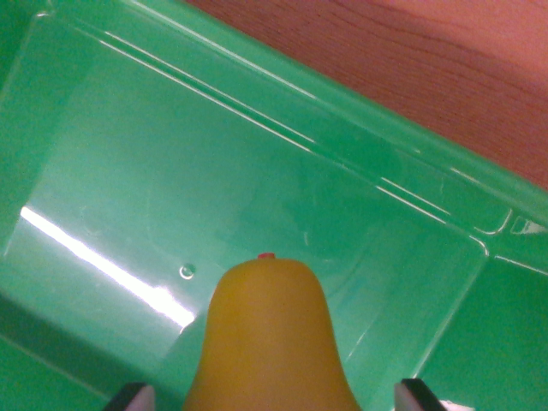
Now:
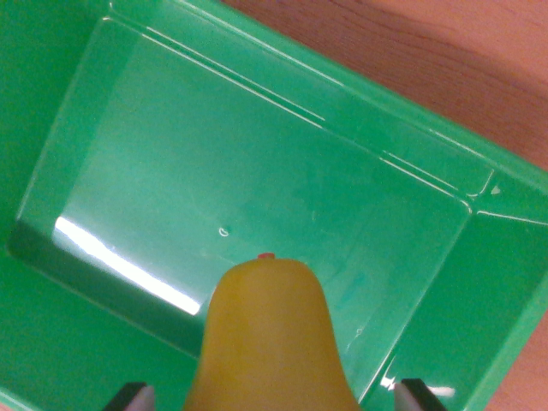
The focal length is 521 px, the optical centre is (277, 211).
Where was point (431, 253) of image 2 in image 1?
[439, 302]
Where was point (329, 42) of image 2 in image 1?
[313, 43]
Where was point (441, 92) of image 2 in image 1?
[451, 106]
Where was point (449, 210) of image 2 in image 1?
[461, 249]
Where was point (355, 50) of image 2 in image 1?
[345, 53]
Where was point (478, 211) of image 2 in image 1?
[496, 256]
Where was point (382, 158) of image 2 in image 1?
[379, 186]
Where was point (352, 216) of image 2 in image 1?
[341, 255]
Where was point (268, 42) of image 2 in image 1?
[220, 45]
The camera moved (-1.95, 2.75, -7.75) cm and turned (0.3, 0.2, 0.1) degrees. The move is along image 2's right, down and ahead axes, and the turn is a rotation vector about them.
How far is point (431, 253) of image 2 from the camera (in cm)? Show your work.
Match in image 1: (439, 302)
Lens distortion: small
Corrected for the turn = (439, 302) rotated by (-0.3, -0.2, -0.1) degrees = (437, 304)
Parallax in y = 304 - 253 = 51 px
Pixels from centre = 304 - 211 = 93 px
Depth = (focal length * move down - pixels from centre * move ahead) / parallax = (521 * 2.75 - 93 * (-7.75)) / 51 = (1432.75 - (-720.75)) / 51 = 2153.5 / 51 = 42.2 cm
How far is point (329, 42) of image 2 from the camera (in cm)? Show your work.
Match in image 1: (313, 43)
Lens distortion: small
Corrected for the turn = (313, 43) rotated by (-0.3, -0.2, -0.1) degrees = (311, 46)
Parallax in x = 311 - 329 = -18 px
Pixels from centre = 311 - 277 = 34 px
Depth = (focal length * move right - pixels from centre * move ahead) / parallax = (521 * (-1.95) - 34 * (-7.75)) / (-18) = (-1015.95 - (-263.5)) / (-18) = -752.45 / (-18) = 41.8 cm
